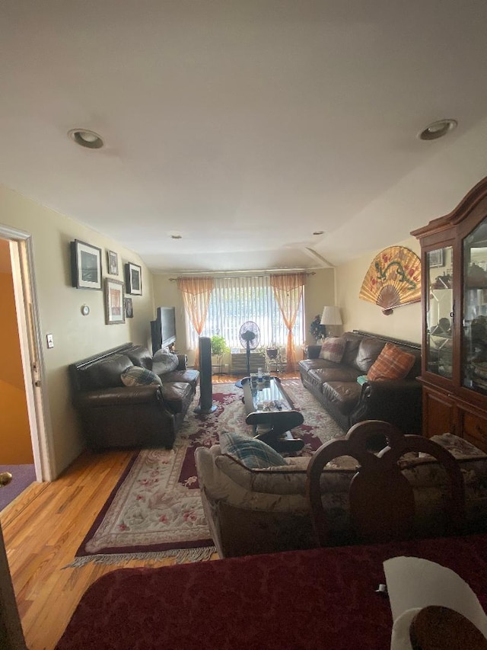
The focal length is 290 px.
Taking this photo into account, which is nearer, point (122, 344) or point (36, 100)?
point (36, 100)

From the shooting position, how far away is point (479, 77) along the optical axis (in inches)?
47.4

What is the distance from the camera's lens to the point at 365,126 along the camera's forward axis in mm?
1521

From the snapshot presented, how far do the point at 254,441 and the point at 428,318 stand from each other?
171cm

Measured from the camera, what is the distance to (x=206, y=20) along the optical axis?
921 millimetres

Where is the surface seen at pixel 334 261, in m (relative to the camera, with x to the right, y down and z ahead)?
(1.77, -1.23, 5.58)

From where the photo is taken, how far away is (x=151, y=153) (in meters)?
1.71

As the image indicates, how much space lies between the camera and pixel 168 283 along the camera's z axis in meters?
5.95

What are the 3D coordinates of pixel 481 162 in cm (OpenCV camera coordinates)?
(148, -101, 178)

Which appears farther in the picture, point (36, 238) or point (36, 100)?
point (36, 238)

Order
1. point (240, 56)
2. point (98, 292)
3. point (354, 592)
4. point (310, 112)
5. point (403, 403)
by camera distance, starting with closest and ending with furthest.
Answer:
point (354, 592) < point (240, 56) < point (310, 112) < point (403, 403) < point (98, 292)

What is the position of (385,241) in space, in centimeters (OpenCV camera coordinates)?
(189, -111, 383)

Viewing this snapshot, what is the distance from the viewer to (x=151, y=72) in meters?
1.11

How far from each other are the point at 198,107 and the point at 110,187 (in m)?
1.16

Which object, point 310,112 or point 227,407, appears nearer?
point 310,112

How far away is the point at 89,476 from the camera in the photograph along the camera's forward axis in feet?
8.08

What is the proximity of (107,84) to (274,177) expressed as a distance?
1250mm

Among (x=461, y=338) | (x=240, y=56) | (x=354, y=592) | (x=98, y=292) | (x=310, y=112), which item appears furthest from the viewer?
(x=98, y=292)

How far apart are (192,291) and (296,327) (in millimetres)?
2306

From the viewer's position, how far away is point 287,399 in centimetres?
312

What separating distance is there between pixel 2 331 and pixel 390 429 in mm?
3572

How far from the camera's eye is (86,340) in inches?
119

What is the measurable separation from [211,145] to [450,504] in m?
1.96
